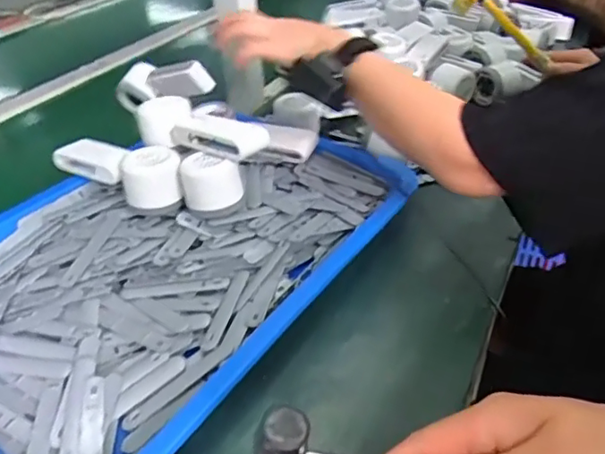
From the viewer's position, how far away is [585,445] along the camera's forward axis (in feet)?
0.818

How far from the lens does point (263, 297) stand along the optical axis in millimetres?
500

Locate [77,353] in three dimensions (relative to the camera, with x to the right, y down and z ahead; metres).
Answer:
(-0.180, 0.101, 0.460)

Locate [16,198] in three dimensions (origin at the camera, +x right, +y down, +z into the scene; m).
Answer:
(-0.769, -0.078, 1.536)

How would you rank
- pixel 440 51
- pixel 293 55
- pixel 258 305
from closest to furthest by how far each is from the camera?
1. pixel 258 305
2. pixel 293 55
3. pixel 440 51

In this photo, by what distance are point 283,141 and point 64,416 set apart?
36.6 centimetres

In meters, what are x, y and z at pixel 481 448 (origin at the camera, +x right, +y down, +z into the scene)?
(0.085, 0.104, 0.268)

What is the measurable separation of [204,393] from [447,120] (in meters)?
0.296

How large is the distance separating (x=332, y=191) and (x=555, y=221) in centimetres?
23.4

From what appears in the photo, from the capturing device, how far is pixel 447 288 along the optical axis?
1.774 feet

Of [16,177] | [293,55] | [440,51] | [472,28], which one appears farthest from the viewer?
[16,177]

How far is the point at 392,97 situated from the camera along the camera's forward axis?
0.506m

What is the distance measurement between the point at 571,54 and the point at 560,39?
39.5cm

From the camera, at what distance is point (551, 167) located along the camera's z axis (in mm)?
433

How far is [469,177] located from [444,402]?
18.6 cm

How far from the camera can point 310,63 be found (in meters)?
0.553

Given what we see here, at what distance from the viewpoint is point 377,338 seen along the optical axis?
0.492 metres

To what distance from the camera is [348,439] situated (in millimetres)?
422

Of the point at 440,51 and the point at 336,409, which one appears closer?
the point at 336,409

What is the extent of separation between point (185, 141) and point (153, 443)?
316mm

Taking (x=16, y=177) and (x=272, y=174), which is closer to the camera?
(x=272, y=174)

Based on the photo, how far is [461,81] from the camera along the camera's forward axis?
0.808 m

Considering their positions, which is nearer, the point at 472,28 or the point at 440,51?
the point at 440,51
